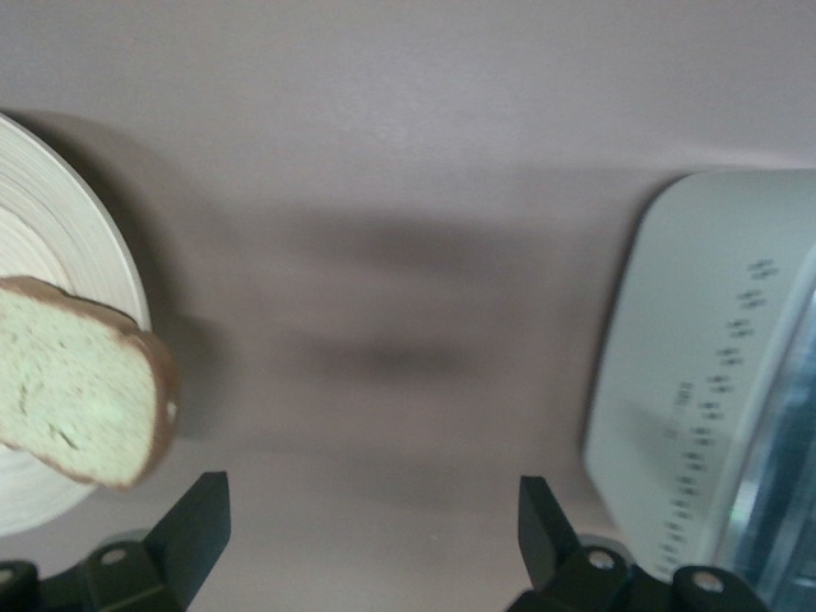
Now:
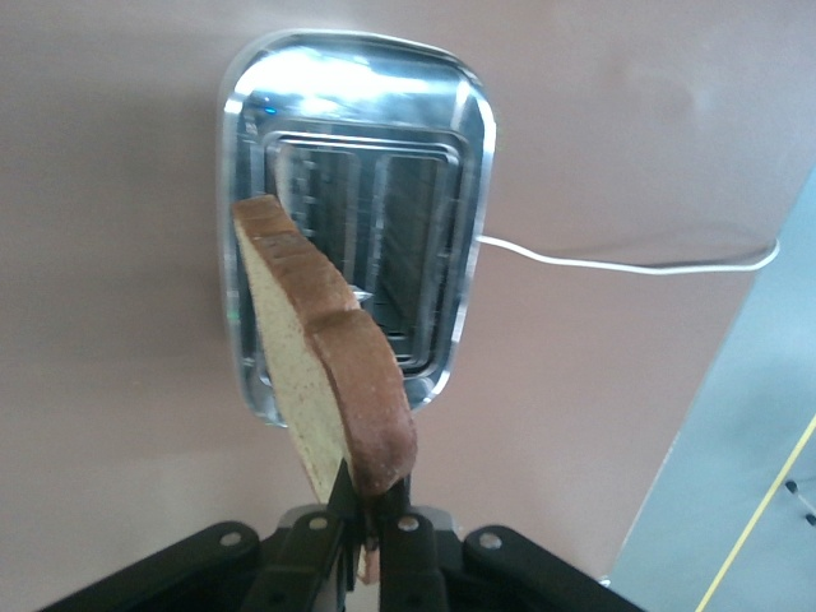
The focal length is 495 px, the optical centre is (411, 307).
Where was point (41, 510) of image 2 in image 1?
out of view
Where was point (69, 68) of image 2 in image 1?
[474, 198]
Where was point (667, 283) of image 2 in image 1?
out of view
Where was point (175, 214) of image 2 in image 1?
[534, 356]
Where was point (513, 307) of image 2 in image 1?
out of view
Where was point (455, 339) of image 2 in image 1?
out of view
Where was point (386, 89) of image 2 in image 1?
out of view
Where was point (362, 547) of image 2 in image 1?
on the gripper
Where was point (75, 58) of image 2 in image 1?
[483, 188]
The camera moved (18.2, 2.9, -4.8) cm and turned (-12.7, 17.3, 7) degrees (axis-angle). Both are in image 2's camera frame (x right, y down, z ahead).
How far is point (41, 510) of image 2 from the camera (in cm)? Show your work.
Same point in image 1: out of view, so can't triangulate
Estimated depth ≈ 51.4 cm
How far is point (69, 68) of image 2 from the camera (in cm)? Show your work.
Same point in image 1: (474, 198)
Lens distortion: small
With the camera's turn undone = (474, 198) rotated by (12.7, -17.3, -7) degrees = (300, 74)
Disparity in x = 300 - 69 = 231 px
Pixels from centre = 300 - 411 = -111 px
Depth = (focal length · move right - pixels from centre · move ahead) / disparity = (495 · 18.2 - (-111) · (-4.8)) / 231 = (9009 - 532.8) / 231 = 8476.2 / 231 = 36.7 cm
